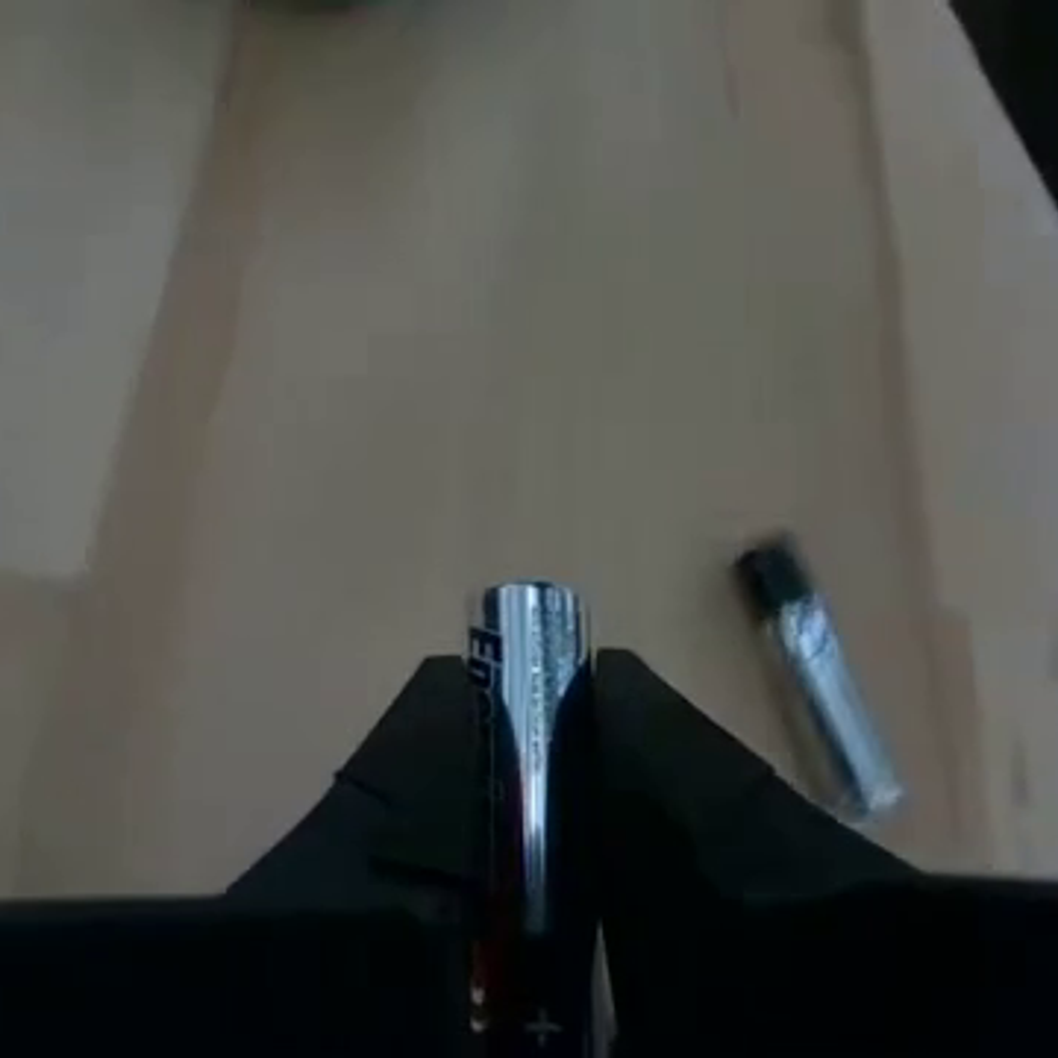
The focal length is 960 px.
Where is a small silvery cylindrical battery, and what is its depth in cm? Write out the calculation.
Location: (868, 792)
Endpoints: (759, 544), (875, 818)
Size in the image = √((875 - 759)² + (818 - 544)²) = 298 px
True size ≈ 4.5 cm
Depth = focal length · true size / size in the image = 960 · 4.5 / 298 = 14.5 cm
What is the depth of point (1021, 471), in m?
0.168
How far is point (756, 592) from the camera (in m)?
0.154
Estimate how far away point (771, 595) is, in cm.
15.3
